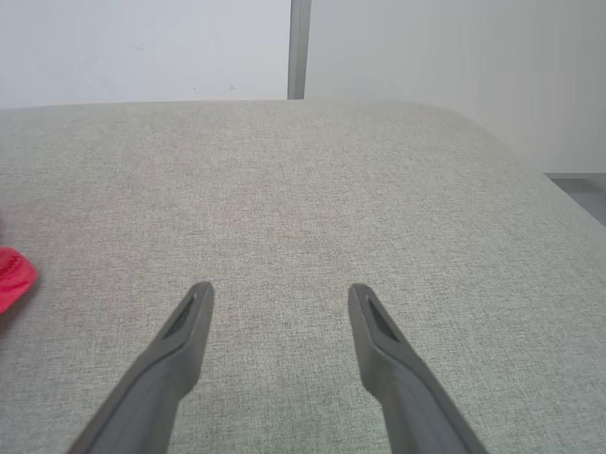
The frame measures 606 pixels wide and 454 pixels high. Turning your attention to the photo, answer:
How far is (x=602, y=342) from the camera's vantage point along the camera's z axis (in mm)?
195

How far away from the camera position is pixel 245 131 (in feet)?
1.080

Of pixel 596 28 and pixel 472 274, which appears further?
pixel 596 28

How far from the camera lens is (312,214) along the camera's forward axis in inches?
9.58

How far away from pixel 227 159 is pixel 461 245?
0.625ft

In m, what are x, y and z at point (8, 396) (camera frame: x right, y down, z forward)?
(-0.131, 0.076, 0.137)

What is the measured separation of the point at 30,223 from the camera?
0.206 metres

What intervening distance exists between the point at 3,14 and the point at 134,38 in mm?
189

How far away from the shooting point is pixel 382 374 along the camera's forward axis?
0.257ft

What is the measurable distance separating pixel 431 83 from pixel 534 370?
61.7cm

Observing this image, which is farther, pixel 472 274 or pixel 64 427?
pixel 472 274

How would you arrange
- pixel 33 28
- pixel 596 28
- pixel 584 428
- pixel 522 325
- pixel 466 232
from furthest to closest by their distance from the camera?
pixel 596 28, pixel 33 28, pixel 466 232, pixel 522 325, pixel 584 428

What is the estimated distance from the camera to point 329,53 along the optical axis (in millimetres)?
605

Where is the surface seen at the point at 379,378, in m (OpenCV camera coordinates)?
(0.018, 0.035, 0.080)

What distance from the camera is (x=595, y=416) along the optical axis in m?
0.161

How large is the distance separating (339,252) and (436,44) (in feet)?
1.876

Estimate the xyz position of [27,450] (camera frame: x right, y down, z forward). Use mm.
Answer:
(-113, 92, 125)

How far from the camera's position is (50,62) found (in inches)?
20.21

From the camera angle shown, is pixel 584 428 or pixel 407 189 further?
pixel 407 189

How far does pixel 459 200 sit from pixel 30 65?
65.8 centimetres

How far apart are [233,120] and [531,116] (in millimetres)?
693

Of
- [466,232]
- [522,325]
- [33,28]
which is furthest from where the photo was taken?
[33,28]

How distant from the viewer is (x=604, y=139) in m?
0.815
